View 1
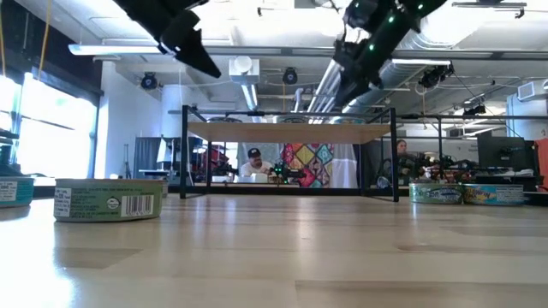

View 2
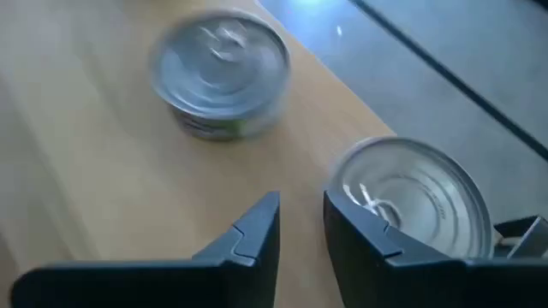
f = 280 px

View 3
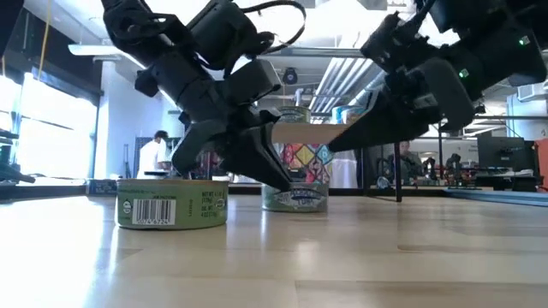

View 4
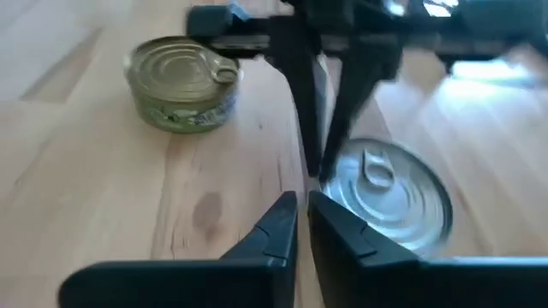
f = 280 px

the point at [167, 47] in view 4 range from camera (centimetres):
22
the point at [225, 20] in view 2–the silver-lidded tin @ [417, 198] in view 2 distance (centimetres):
16
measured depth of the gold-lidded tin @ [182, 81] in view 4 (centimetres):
20
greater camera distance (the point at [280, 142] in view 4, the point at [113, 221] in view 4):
point at [280, 142] in view 4
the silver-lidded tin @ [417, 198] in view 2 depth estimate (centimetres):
15
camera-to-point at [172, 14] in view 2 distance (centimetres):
23
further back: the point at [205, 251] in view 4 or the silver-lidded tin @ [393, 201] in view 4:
silver-lidded tin @ [393, 201] in view 4
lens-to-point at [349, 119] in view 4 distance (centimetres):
17
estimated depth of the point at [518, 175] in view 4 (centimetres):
25
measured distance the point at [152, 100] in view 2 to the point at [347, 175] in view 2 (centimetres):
14
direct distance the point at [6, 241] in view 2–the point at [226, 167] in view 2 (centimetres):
13
